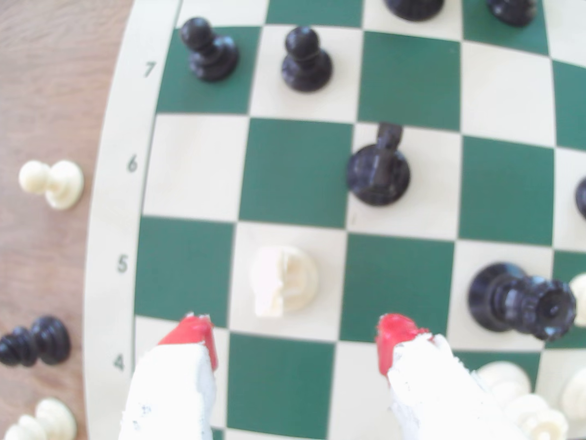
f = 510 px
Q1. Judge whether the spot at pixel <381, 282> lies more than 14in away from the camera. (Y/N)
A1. N

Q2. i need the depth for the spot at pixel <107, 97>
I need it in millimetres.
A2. I'd say 185mm.

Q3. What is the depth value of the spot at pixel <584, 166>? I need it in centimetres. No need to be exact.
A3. Approximately 16cm.

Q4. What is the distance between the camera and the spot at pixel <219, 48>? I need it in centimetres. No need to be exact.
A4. About 17cm.

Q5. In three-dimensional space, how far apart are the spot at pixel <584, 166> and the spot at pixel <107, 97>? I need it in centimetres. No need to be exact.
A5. I'd say 19cm.

